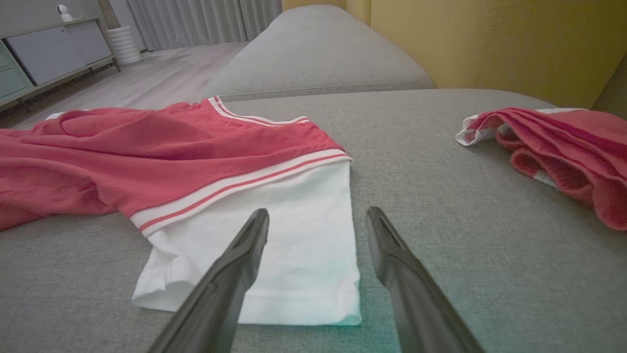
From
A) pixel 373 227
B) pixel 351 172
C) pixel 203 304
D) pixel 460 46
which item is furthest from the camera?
pixel 460 46

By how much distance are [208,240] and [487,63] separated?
55.8 cm

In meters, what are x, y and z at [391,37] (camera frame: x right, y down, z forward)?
(0.292, -0.605, 0.906)

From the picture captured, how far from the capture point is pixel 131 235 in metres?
0.163

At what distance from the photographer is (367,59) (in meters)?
0.570

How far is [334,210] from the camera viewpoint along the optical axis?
164 millimetres

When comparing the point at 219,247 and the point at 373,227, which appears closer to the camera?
the point at 373,227

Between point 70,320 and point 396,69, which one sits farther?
point 396,69

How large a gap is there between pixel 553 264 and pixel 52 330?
0.930ft

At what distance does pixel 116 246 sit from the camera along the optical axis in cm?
15.8

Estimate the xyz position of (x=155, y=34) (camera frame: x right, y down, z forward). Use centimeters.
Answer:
(-210.3, -214.3, 309.7)

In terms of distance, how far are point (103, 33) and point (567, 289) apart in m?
3.376

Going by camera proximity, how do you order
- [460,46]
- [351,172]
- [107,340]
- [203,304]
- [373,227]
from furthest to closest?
[460,46], [351,172], [107,340], [373,227], [203,304]

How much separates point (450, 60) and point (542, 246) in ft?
1.672

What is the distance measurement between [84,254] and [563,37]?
2.283 ft

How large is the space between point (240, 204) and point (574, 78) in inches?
25.36

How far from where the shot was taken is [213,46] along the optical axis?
3.010 meters

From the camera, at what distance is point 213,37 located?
312.2 cm

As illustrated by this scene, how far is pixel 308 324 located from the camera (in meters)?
0.119

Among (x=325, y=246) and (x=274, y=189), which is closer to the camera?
(x=325, y=246)

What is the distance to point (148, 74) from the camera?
216.1cm

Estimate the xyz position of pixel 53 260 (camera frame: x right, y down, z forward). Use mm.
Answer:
(-174, 43, 153)

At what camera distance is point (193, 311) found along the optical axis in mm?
62
